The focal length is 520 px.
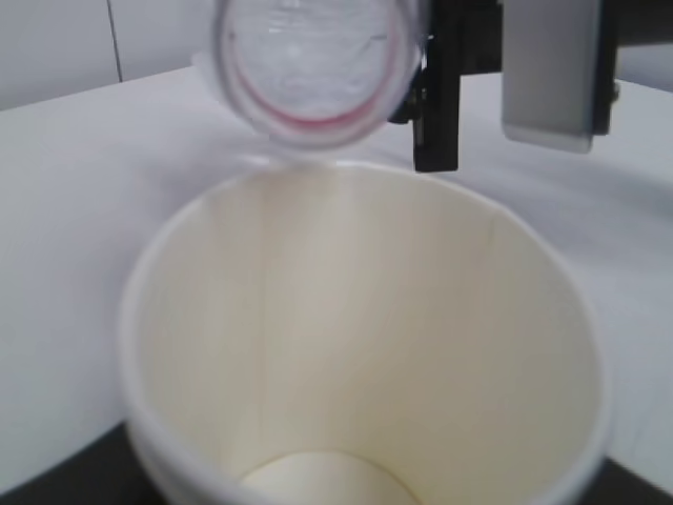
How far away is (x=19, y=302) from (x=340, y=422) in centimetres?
13.6

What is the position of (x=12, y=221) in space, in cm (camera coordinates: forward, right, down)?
(24.1, -15.0, -0.6)

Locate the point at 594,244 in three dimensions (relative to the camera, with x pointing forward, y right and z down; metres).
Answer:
(0.270, 0.134, 0.005)

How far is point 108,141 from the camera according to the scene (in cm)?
32.2

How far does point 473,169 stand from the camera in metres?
0.334

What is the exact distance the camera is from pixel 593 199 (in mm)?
313

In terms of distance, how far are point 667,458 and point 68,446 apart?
18.2 cm

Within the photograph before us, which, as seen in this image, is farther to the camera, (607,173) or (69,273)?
(607,173)

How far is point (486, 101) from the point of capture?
456mm

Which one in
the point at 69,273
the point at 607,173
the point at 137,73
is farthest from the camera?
the point at 137,73

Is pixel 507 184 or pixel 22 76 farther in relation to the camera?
pixel 22 76

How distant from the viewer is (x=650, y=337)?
0.212 m

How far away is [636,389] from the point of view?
0.187m

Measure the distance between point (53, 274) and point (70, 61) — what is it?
24.2 cm

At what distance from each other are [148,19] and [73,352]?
33.6cm

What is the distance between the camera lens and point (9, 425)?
154mm

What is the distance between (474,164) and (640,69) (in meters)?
0.316

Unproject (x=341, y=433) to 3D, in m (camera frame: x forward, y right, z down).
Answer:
(0.143, 0.001, 0.055)

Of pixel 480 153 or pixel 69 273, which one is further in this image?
pixel 480 153

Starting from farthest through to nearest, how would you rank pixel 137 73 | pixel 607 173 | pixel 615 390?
pixel 137 73, pixel 607 173, pixel 615 390

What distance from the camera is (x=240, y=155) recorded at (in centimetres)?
32.3

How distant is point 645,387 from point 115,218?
0.773 ft

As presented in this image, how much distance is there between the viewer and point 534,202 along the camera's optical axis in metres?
0.304
